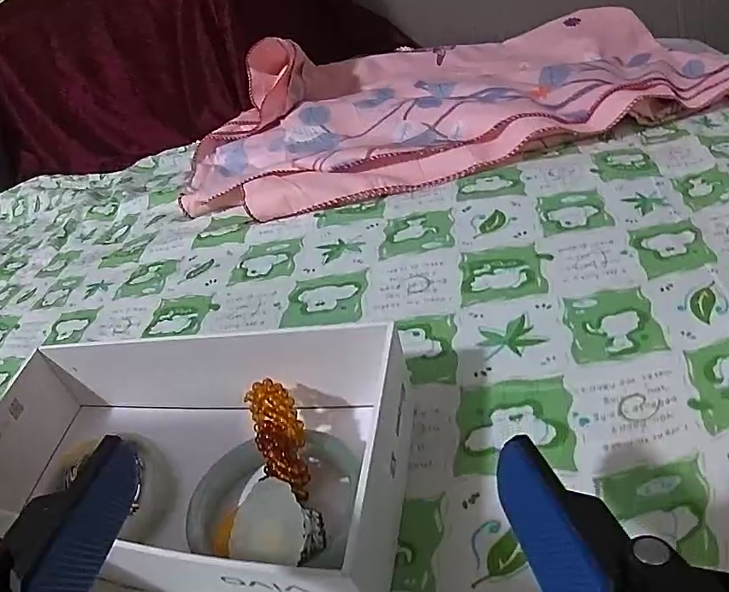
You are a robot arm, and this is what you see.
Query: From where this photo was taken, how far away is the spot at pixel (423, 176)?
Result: That's 35.8 cm.
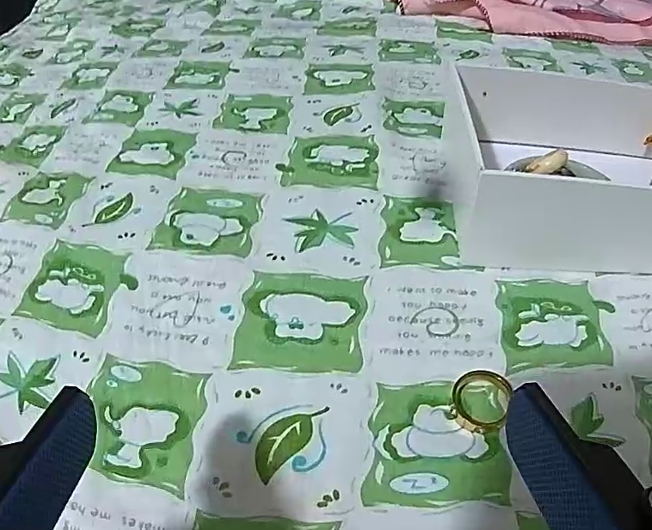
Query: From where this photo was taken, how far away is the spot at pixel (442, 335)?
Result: That's 18.4 cm.
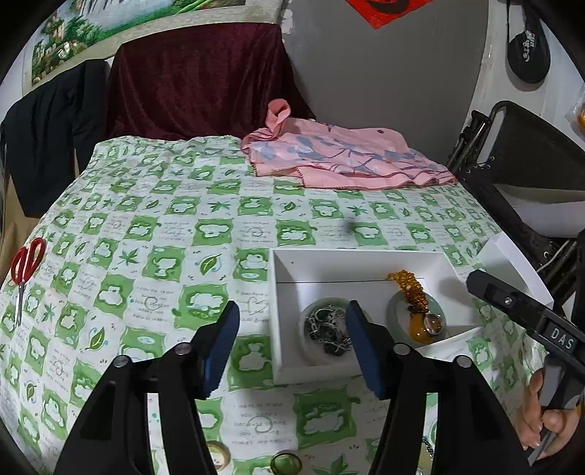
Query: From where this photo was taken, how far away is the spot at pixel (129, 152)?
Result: That's 36.8 cm.
